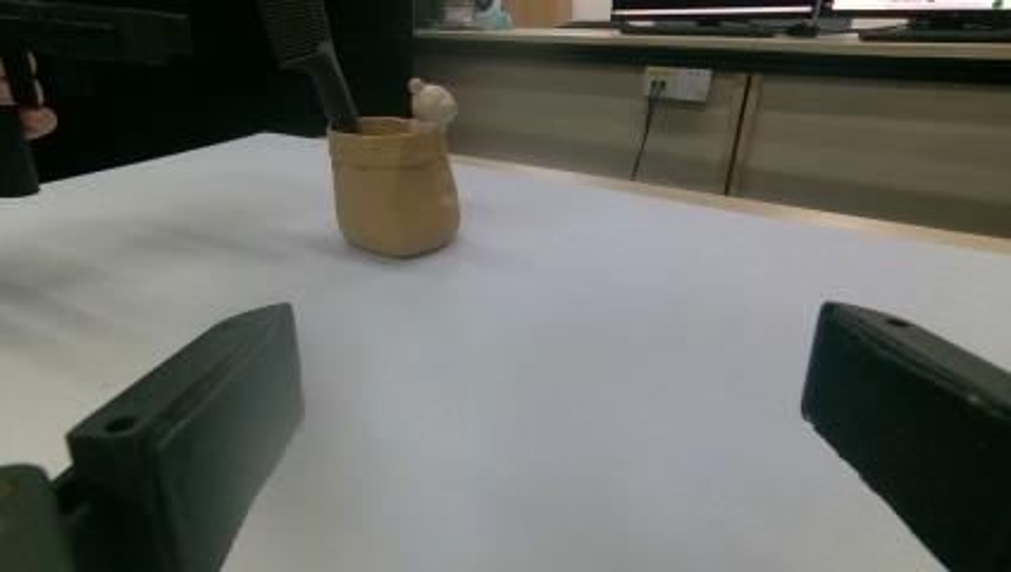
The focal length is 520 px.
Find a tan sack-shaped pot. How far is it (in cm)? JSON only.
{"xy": [394, 187], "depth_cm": 31.7}
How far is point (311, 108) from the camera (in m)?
1.326
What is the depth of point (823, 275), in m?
0.316
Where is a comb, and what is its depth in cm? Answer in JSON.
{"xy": [299, 48], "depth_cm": 28.1}
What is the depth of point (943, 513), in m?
0.064
